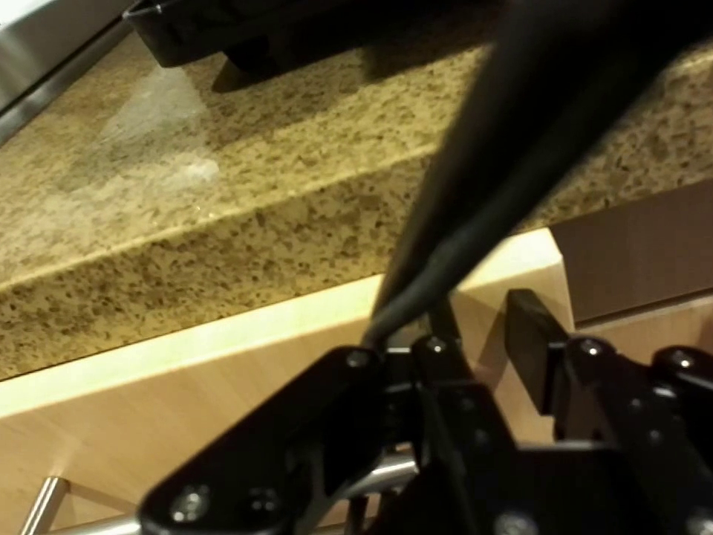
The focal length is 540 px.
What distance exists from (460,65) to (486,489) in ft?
0.52

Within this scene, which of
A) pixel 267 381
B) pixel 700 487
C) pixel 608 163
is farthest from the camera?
pixel 267 381

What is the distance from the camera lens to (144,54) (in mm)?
421

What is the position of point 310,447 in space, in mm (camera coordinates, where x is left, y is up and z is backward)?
(8, -33, -99)

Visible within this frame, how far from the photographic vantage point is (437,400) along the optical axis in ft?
0.32

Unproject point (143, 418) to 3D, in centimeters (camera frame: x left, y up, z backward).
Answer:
(7.6, -5.4, -19.8)

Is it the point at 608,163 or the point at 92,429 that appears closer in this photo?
the point at 608,163

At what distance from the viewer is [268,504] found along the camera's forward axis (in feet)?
0.28

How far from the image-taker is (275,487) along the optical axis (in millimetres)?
87

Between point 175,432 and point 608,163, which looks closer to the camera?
point 608,163

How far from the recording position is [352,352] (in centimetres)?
12.1

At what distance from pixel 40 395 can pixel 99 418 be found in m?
0.02

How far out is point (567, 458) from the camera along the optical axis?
9.1 centimetres

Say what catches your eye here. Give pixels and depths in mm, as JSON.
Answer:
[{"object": "granite countertop", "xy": [126, 170], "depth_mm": 231}]

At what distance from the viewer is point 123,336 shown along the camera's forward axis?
0.664 feet

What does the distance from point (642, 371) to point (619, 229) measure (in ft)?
0.36

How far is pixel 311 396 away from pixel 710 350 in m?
0.23

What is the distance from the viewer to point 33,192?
0.25 meters
